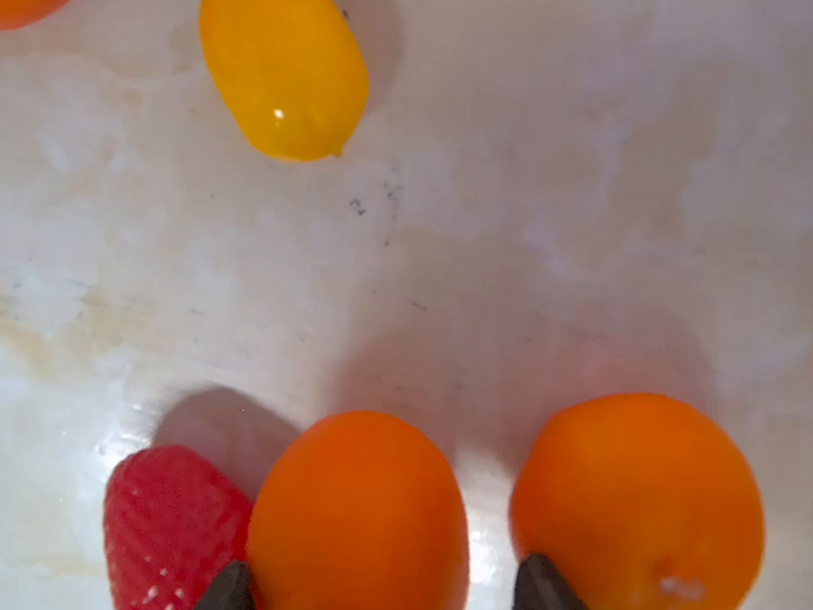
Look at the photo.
To guide a person at the camera from the strawberry at 174,555 to the tangerine at 358,555, do I say go right or left?
=> right
Looking from the camera, where would a wedge on the strawberry at 174,555 stop it from drifting sideways into the tangerine at 358,555, right or left?
=> right
